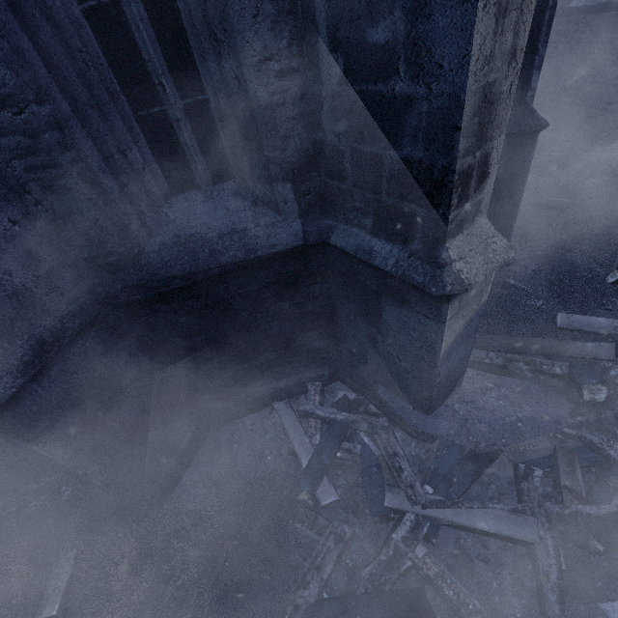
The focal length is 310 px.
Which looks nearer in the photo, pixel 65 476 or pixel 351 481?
pixel 351 481

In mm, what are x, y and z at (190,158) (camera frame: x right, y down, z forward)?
(-1048, -1330, 2736)

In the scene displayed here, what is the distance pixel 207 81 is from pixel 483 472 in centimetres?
431

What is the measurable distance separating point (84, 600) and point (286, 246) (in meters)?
3.95

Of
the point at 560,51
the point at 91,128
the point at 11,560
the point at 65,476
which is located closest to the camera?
the point at 91,128

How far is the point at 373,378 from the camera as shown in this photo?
12.5 ft

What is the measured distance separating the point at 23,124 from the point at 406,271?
2683 millimetres

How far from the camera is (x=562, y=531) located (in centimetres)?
271

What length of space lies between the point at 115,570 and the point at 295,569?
175cm

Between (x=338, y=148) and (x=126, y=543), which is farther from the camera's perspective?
(x=126, y=543)

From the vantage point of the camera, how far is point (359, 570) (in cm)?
286

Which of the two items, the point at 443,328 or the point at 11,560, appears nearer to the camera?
the point at 443,328

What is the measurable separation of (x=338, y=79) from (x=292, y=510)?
3644 mm

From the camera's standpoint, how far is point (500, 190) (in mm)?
4602

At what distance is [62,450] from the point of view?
254 centimetres

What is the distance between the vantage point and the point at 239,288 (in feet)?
9.94

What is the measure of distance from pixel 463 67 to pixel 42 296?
10.2 ft

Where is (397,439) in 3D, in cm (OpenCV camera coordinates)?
(100, 149, 351)

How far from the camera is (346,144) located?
7.53 feet

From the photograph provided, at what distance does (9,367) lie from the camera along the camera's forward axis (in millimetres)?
2166

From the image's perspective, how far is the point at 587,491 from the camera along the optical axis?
294 cm

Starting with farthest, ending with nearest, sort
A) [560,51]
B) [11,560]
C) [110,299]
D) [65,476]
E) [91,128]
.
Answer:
[560,51]
[65,476]
[11,560]
[110,299]
[91,128]

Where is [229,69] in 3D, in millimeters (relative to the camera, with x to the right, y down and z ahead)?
(-564, -1700, 2189)
